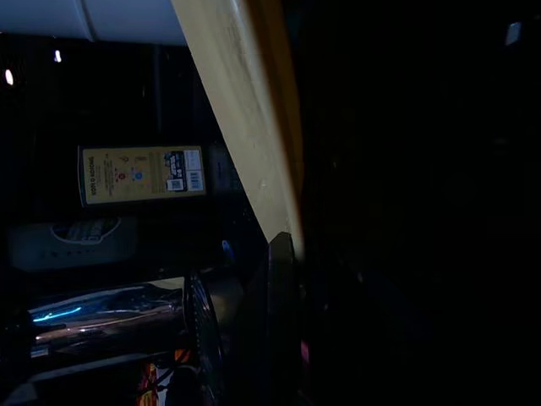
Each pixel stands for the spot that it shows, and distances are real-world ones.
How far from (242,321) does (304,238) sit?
0.027m

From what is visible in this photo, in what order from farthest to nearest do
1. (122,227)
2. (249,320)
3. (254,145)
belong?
(122,227) → (254,145) → (249,320)

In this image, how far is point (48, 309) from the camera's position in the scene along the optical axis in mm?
300

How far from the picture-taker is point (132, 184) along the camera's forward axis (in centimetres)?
39.5

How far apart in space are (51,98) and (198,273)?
12.74 inches

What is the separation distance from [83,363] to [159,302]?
0.085 meters

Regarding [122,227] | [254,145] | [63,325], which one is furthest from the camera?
[122,227]

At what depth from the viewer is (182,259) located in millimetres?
350

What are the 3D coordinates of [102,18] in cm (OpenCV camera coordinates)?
(-12.1, -12.9, 24.4)

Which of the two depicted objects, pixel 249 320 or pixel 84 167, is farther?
pixel 84 167

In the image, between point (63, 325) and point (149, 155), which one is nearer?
point (63, 325)

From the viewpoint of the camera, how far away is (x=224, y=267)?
0.321m

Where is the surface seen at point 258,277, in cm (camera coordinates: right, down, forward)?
(-0.4, 1.9, 8.3)

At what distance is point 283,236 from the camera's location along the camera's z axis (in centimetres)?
9.4

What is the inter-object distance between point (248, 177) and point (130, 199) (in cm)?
27.2

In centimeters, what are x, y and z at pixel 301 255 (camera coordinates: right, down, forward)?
(0.7, 1.4, 8.6)

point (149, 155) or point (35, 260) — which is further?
point (149, 155)

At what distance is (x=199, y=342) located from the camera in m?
0.340

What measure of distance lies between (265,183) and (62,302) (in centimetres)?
26.2

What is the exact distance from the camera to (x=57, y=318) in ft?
0.983

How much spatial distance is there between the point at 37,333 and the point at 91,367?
0.220ft

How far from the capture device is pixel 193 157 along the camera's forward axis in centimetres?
42.1

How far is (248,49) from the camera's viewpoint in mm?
63
